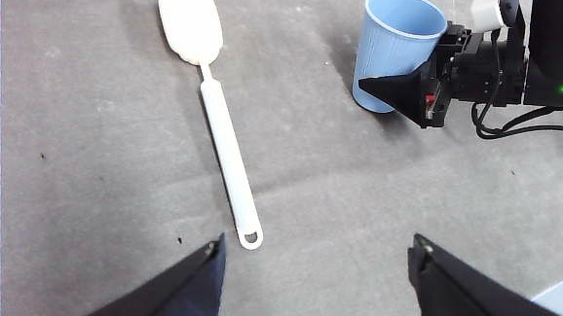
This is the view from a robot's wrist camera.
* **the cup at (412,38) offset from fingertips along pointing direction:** 292 millimetres.
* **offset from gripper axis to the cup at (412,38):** Right: 83 millimetres, then up: 36 millimetres.
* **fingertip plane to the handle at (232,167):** 235 millimetres.
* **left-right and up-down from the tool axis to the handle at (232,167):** Left: 73 millimetres, then down: 65 millimetres.
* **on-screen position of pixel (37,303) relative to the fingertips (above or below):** Below.
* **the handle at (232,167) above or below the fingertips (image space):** Above.
